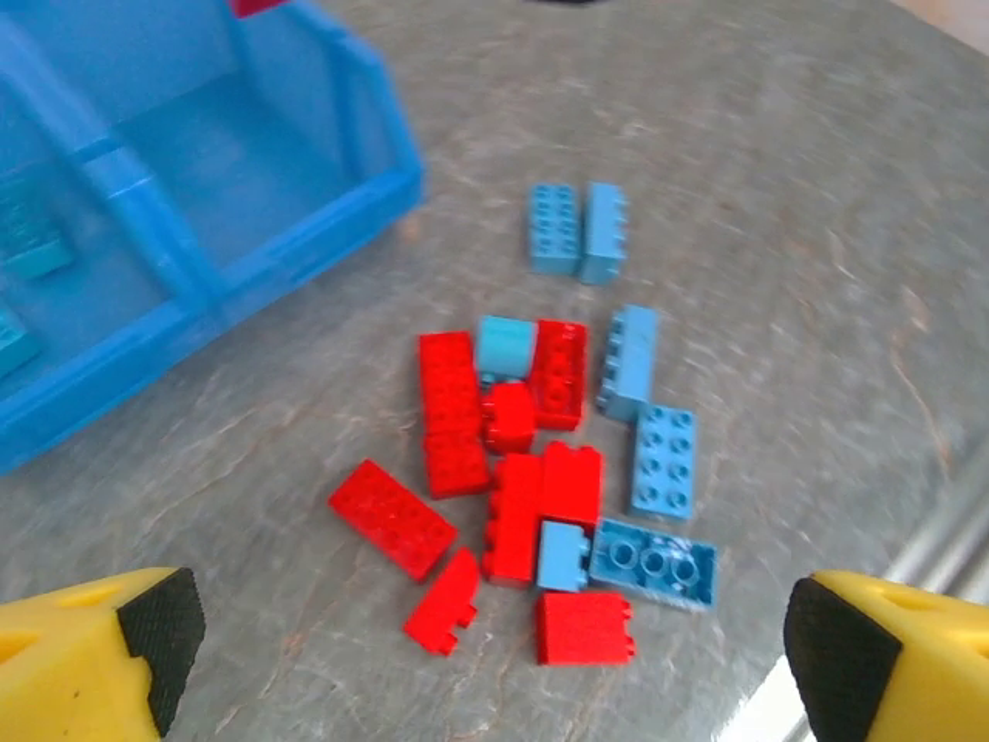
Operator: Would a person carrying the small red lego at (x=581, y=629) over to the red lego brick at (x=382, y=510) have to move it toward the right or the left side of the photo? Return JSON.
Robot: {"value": "left"}
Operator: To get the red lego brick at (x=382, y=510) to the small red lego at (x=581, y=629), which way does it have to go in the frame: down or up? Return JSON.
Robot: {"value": "down"}
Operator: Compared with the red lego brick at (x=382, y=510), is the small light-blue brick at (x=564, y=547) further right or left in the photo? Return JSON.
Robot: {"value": "right"}
